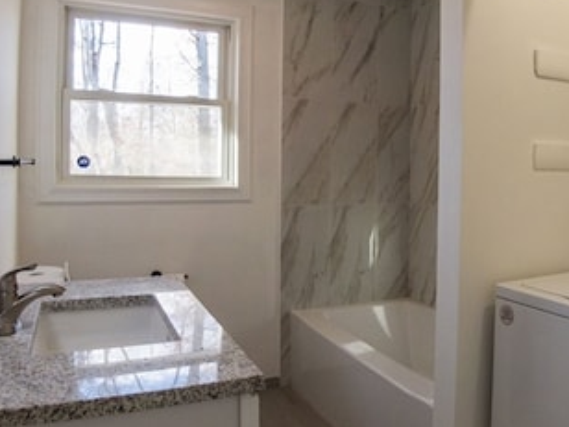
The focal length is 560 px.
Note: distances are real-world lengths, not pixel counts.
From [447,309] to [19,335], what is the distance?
1.15 m

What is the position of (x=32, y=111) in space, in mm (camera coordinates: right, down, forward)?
(-1152, -481, 2841)

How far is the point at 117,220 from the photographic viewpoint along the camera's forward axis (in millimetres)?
2991

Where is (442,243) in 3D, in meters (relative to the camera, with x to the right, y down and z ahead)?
(0.48, 0.09, 1.65)

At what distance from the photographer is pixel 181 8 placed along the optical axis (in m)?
2.98

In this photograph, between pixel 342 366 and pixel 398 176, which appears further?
pixel 398 176

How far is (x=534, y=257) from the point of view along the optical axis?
1.68 metres

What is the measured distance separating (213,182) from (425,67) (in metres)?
1.43

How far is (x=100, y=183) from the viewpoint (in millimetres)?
3000

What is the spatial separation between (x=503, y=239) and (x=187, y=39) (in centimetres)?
215

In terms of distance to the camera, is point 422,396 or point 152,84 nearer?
point 422,396

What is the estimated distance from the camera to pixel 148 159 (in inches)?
122

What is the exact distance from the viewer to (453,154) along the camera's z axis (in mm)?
1582

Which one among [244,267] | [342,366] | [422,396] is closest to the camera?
[422,396]

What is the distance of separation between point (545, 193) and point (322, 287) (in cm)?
188

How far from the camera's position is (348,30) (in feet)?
10.8

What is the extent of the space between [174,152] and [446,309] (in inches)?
75.6

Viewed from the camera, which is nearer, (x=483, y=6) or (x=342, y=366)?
(x=483, y=6)

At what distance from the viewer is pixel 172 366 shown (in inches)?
49.7

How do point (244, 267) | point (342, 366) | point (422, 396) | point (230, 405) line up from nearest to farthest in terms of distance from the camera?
point (230, 405) < point (422, 396) < point (342, 366) < point (244, 267)

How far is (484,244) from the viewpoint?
1.61 meters

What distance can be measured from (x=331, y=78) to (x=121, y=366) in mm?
2389

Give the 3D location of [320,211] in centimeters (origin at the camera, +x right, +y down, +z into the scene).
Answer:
(23, -1, 335)
